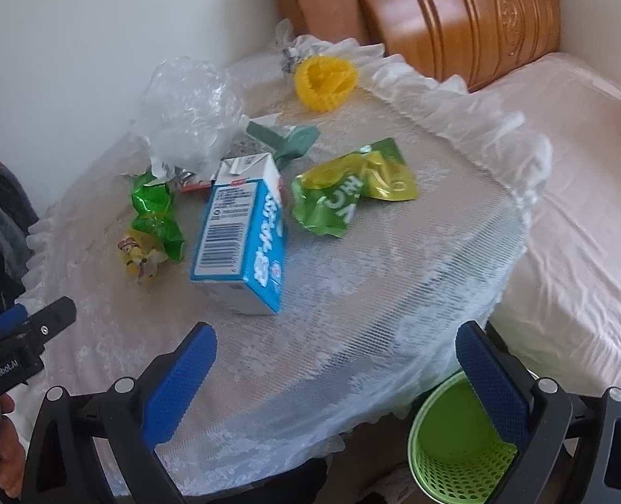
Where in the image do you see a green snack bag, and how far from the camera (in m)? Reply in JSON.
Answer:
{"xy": [355, 184], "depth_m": 0.218}

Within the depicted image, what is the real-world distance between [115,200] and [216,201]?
11.10 inches

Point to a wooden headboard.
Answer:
(454, 5)

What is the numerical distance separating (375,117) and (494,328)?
492 millimetres

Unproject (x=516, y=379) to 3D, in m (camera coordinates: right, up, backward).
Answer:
(0.061, -0.040, -0.065)

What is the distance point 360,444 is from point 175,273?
87.4 cm

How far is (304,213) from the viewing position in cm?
22.0

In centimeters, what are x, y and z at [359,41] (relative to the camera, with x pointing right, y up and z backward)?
(9.4, 44.8, -49.0)

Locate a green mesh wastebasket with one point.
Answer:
[458,446]

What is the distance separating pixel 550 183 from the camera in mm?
519

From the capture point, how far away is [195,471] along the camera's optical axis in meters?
0.193

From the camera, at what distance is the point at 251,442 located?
0.218 m

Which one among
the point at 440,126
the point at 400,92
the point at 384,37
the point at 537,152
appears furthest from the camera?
the point at 384,37

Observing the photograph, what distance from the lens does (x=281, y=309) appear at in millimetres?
215

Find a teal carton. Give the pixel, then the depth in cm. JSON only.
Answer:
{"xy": [285, 139], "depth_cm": 24.7}

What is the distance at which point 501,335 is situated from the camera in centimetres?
49.0

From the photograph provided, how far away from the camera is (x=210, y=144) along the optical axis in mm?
236

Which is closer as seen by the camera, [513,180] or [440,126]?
[513,180]

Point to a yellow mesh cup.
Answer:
[325, 80]

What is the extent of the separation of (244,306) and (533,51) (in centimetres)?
140.6

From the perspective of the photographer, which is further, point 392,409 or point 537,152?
point 392,409

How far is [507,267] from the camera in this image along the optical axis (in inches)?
9.04

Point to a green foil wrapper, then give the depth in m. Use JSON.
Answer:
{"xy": [156, 212], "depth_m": 0.254}
